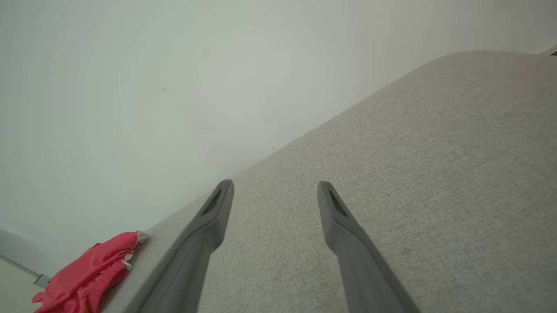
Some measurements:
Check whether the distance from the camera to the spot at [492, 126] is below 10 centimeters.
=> No.
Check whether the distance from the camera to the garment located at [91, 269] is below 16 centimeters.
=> No.
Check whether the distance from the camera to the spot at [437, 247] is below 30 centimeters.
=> Yes.
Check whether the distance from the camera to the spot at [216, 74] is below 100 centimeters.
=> Yes.
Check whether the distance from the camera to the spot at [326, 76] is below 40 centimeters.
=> No.
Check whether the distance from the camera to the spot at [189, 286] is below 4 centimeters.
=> No.
